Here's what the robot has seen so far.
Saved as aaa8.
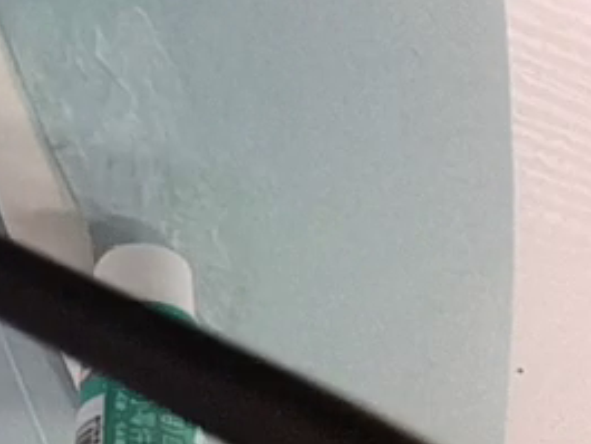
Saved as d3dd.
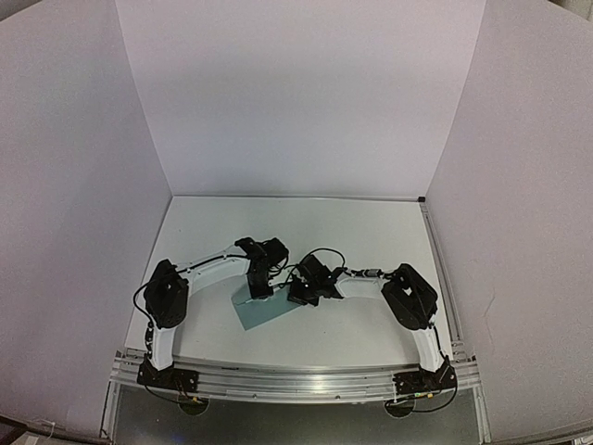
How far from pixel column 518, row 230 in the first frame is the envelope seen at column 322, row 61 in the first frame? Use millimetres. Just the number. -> 57
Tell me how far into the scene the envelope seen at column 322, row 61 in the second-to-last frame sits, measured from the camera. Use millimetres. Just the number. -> 128
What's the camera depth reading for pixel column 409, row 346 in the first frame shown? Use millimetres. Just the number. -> 168
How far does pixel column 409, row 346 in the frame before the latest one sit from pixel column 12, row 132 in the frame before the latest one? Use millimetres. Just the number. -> 96
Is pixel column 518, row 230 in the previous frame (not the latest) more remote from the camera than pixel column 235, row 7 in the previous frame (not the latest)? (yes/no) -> Yes.
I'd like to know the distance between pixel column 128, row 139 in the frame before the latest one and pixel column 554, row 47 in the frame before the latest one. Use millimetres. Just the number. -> 79
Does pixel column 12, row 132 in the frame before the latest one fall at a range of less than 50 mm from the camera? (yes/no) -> No.
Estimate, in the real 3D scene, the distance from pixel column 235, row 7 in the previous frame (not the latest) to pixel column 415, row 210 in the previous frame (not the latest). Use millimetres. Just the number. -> 54
